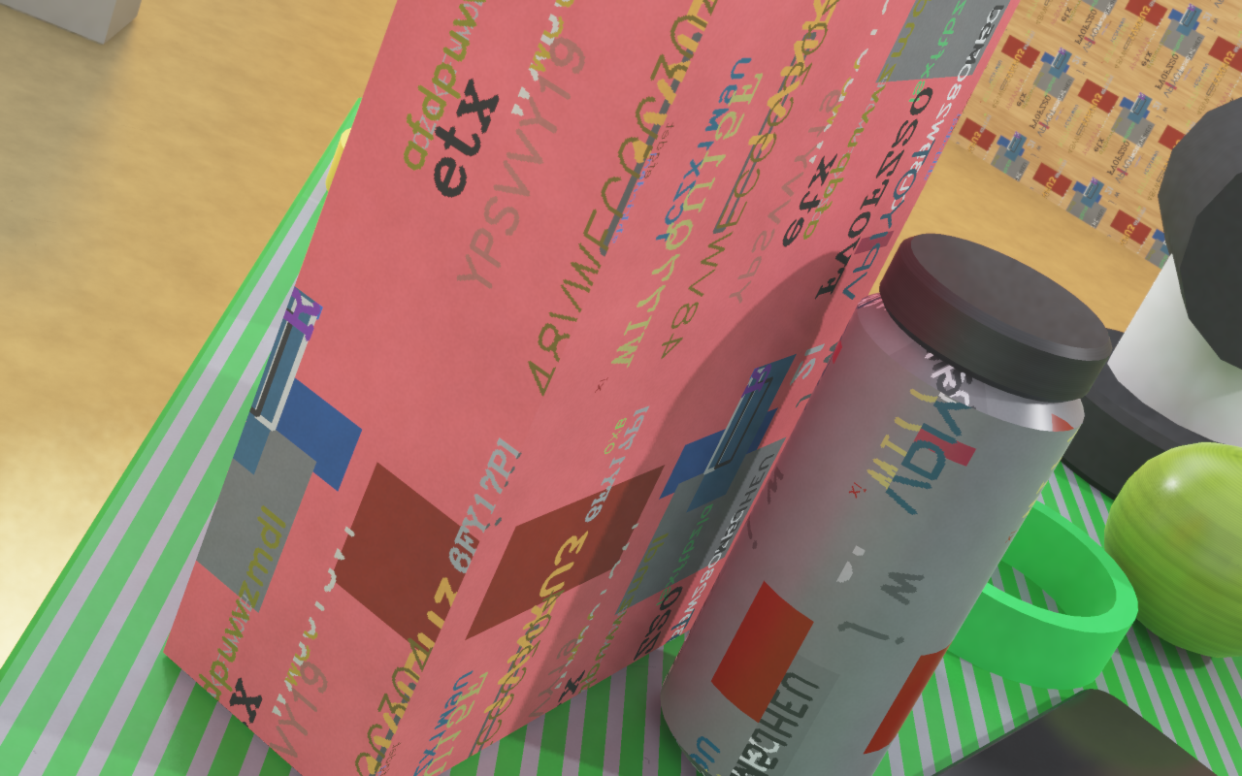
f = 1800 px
| the jar at pixel 884,513 observed depth | 42.0cm |
| Euclidean distance the jar at pixel 884,513 to the spot at 878,746 | 7.2cm |
| camera range to the spot at 856,128 | 40.5cm |
| measured distance the spot at 408,168 to the spot at 856,128 | 10.7cm |
